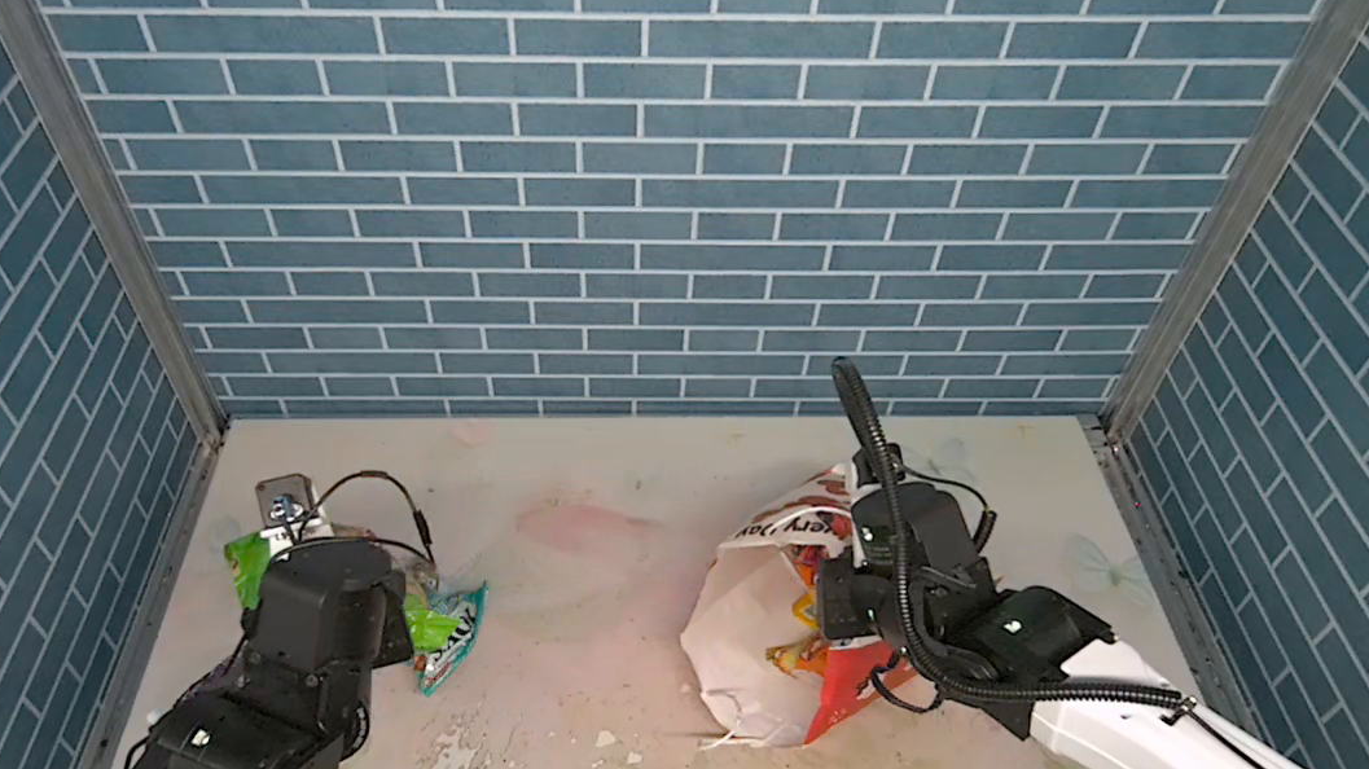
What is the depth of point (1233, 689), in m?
1.05
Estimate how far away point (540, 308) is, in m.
1.16
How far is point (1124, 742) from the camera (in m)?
0.51
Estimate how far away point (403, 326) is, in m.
1.18
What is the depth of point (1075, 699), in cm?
52.8
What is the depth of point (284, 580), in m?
0.51
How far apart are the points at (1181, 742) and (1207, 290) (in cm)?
80.6
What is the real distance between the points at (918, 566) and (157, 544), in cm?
95.2
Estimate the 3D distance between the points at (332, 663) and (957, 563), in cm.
38.5
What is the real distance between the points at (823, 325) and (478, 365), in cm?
43.8
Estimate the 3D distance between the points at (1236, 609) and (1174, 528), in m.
0.15
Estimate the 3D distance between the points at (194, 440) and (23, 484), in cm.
38.4
